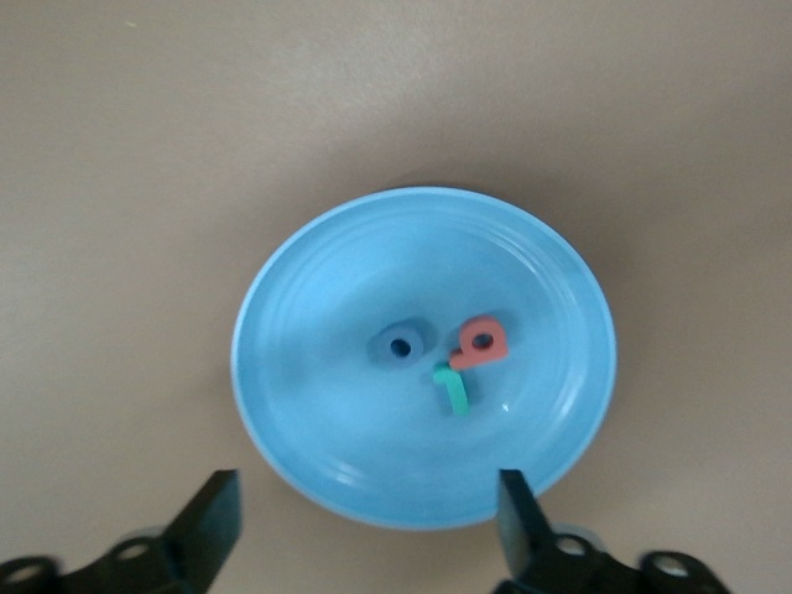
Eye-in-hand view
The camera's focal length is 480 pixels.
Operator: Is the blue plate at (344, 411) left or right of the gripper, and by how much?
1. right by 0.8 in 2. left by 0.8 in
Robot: 2.
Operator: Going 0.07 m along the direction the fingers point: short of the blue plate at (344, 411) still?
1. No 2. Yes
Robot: 2.
